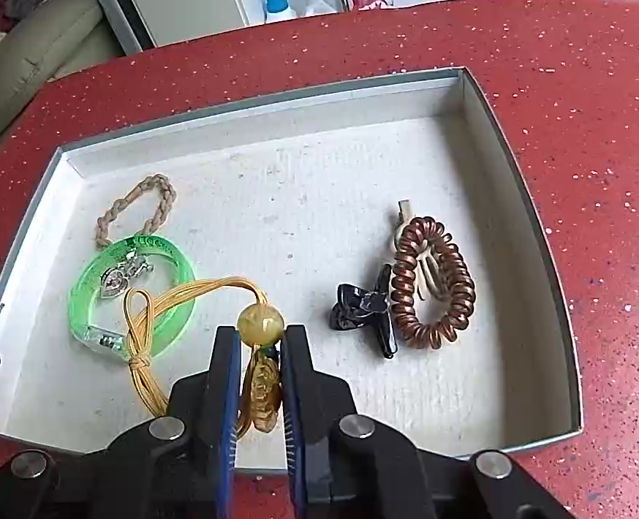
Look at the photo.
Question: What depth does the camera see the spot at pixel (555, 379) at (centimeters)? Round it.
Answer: roughly 16 centimeters

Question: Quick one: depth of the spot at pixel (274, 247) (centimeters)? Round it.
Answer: roughly 24 centimeters

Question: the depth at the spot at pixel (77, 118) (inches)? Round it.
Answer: roughly 15 inches

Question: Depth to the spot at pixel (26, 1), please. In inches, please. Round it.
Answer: roughly 31 inches

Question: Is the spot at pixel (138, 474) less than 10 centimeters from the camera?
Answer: yes

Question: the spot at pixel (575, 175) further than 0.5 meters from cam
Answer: no

